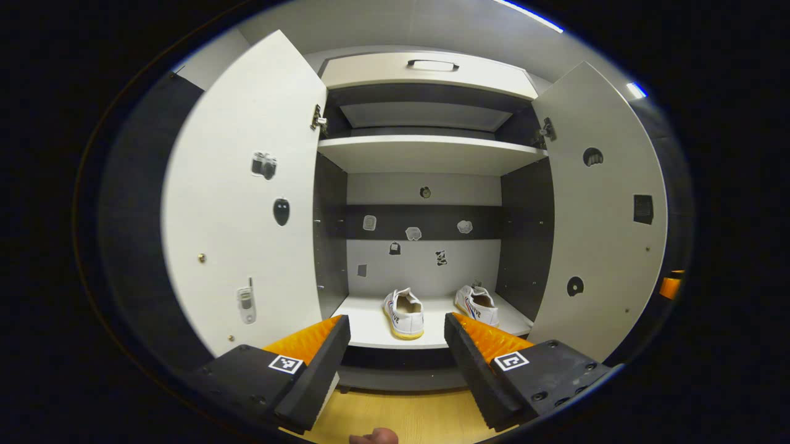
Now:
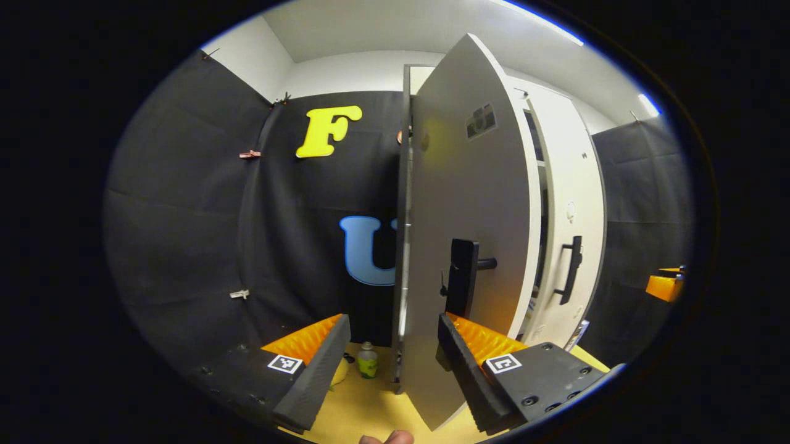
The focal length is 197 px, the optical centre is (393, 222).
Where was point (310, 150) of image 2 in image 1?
hidden
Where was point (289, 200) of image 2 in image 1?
hidden
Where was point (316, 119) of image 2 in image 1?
hidden
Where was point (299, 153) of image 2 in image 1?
hidden
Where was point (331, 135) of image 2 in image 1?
hidden
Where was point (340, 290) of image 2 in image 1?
hidden
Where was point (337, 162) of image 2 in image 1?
hidden
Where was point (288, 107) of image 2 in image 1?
hidden
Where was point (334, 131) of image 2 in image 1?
hidden
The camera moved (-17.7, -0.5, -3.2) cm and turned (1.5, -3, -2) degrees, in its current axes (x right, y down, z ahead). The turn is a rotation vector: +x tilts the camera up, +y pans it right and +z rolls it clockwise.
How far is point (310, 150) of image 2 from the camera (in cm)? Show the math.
Same point in image 1: hidden, so can't triangulate
Depth by eye ≈ 82.3 cm
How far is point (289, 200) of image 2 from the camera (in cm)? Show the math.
Same point in image 1: hidden, so can't triangulate
Depth by eye ≈ 80.1 cm
